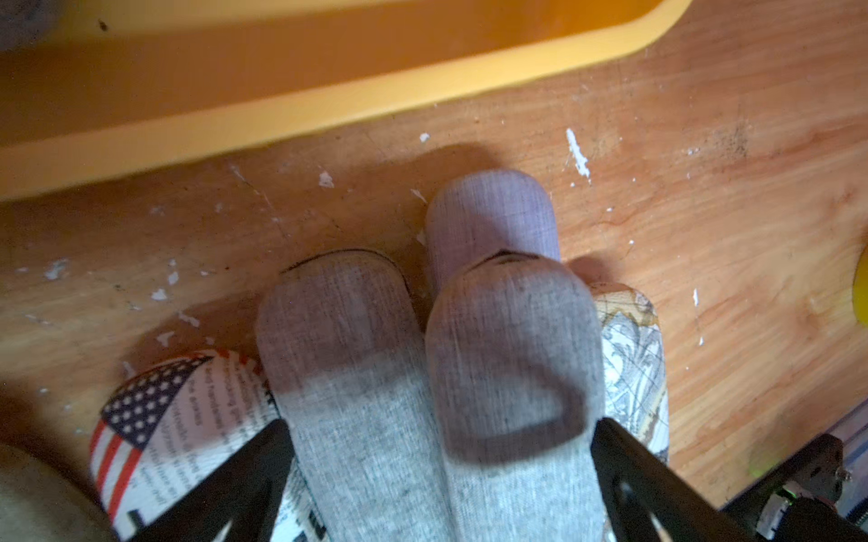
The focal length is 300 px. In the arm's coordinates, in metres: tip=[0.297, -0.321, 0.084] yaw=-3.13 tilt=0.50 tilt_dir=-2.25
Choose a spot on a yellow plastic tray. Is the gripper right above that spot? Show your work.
Yellow plastic tray: pixel (152, 83)
Going straight down, the gripper lands at: (437, 435)
Gap right in the image ≈ -0.092 m
Gap up in the image ≈ 0.110 m
Image right, in the arm's axes = (cos(yaw), sin(yaw)) = (cos(-3.13), sin(-3.13)) = (-1.000, -0.012)
Image up, in the arm's axes = (-sin(yaw), cos(yaw)) = (0.012, -1.000)
Move = gap right × image right + gap up × image up = -0.092 × (-1.000, -0.012) + 0.110 × (0.012, -1.000) = (0.093, -0.109) m
Goal = tip + move = (0.297, -0.321) + (0.093, -0.109) = (0.390, -0.430) m
Distance to move = √(0.093² + (-0.109)²) = 0.143 m
Lined up (within 0.02 m)? 0.143 ≥ 0.02, so no
